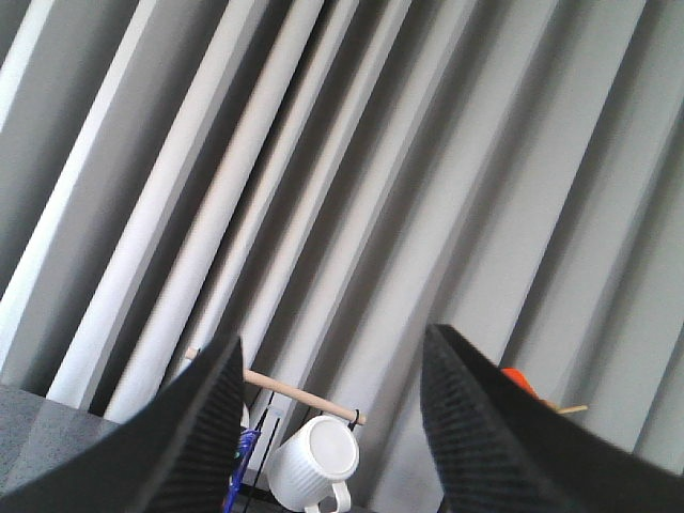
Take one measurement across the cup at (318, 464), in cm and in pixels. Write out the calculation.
Physical size ~ 11.1 cm
Endpoints: (269, 464), (357, 464)
Apparent size = 357 - 269 = 88 px
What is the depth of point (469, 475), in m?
0.090
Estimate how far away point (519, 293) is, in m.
0.868
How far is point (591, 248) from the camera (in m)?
0.908
